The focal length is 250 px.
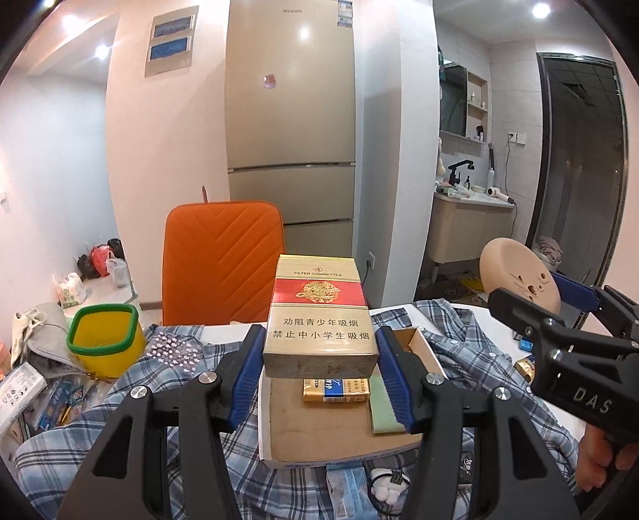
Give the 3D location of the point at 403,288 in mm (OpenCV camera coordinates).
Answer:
(510, 126, 1399)

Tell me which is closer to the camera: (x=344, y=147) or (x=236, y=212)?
(x=236, y=212)

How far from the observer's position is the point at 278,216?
56.4cm

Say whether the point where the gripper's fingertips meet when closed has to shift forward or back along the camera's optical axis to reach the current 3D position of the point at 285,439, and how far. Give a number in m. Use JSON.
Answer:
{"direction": "forward", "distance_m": 0.110}

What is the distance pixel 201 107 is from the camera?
3.476 feet

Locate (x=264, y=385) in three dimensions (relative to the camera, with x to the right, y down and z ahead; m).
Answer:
(-0.068, 0.149, 0.279)

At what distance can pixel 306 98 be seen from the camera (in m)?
0.77

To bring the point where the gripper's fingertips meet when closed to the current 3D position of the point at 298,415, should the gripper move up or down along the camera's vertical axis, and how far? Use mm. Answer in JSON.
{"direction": "down", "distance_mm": 154}

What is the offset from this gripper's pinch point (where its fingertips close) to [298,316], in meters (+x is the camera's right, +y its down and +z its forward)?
(-0.010, -0.010, -0.009)

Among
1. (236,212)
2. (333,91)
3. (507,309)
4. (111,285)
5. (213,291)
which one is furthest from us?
(111,285)

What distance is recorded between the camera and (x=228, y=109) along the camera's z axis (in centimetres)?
73.0

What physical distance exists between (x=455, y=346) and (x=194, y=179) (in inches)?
57.65

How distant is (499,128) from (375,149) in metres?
1.25

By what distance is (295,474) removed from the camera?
199 mm

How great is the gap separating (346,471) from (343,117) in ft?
3.38

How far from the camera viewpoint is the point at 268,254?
0.57m

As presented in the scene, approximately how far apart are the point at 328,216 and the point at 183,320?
0.69m

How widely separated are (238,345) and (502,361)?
44.0 centimetres

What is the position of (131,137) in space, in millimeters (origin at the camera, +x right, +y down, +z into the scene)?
(-1135, -787, 1004)

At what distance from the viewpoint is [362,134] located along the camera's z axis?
135.3cm

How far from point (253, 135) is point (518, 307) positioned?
0.94m

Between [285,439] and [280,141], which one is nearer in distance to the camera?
[285,439]

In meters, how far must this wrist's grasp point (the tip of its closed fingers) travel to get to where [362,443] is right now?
0.21

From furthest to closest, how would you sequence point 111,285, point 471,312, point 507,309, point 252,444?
point 111,285 → point 471,312 → point 252,444 → point 507,309

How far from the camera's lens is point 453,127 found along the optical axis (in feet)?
4.39

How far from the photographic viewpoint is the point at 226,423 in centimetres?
5.9

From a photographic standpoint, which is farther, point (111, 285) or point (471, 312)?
point (111, 285)
